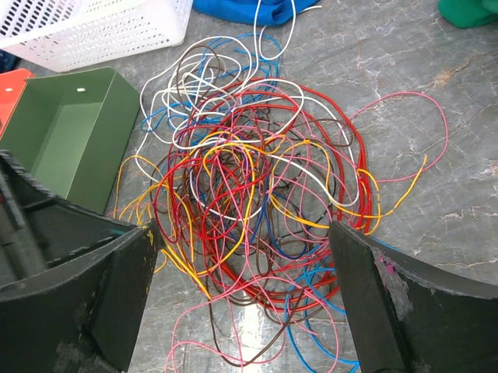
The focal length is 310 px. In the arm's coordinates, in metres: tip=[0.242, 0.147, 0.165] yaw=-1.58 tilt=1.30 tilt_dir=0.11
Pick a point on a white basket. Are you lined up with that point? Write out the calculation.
White basket: at (63, 35)
Going straight down, the gripper lands at: (303, 269)
Offset right in the image ≈ -0.289 m
Offset up in the image ≈ 0.318 m
Image right, in the arm's axes = (cos(yaw), sin(yaw)) = (cos(-1.58), sin(-1.58)) = (-0.009, -1.000)
Image up, in the arm's axes = (-sin(yaw), cos(yaw)) = (1.000, -0.009)
Move = offset right × image right + offset up × image up = -0.289 × (-0.009, -1.000) + 0.318 × (1.000, -0.009) = (0.321, 0.286) m
Target = tip + move = (0.242, 0.147) + (0.321, 0.286) = (0.563, 0.433) m
Length of the move = √(0.321² + 0.286²) = 0.430 m
Lined up (within 0.02 m)? 0.430 ≥ 0.02, so no
